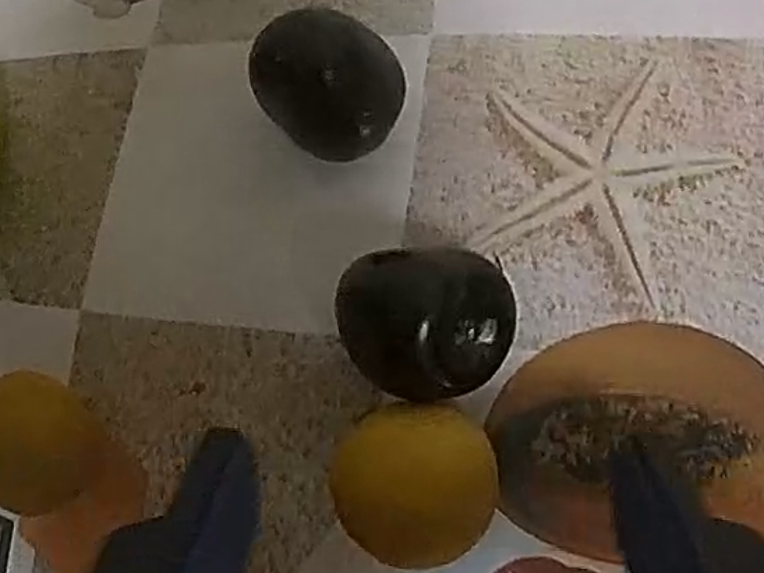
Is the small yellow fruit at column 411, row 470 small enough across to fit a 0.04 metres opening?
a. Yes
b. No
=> a.
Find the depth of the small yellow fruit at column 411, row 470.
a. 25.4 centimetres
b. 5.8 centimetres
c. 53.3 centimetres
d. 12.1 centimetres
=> d.
